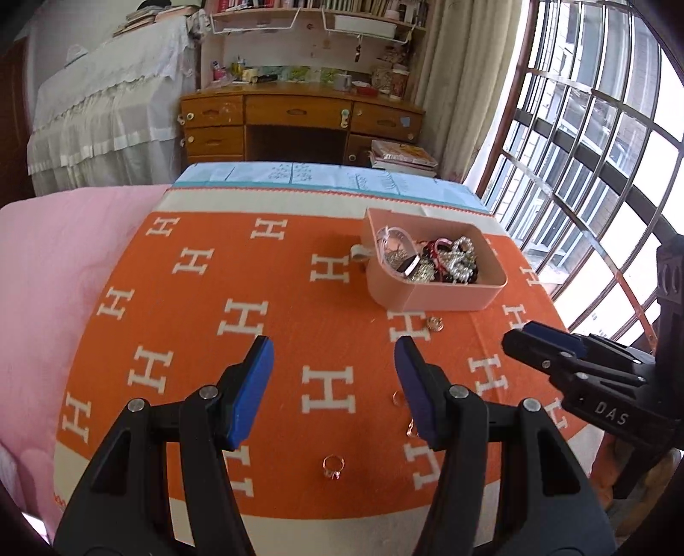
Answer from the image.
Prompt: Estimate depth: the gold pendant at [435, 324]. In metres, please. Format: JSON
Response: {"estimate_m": 0.268}

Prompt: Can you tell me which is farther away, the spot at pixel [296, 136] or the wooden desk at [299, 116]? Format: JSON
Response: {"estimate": "spot at pixel [296, 136]"}

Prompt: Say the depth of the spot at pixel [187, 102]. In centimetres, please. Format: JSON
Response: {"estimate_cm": 92.5}

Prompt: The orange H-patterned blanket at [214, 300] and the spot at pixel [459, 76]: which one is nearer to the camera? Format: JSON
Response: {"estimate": "orange H-patterned blanket at [214, 300]"}

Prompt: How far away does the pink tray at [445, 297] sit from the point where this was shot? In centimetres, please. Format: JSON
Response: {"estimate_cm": 26.6}

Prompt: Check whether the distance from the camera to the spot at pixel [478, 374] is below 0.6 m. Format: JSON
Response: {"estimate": true}

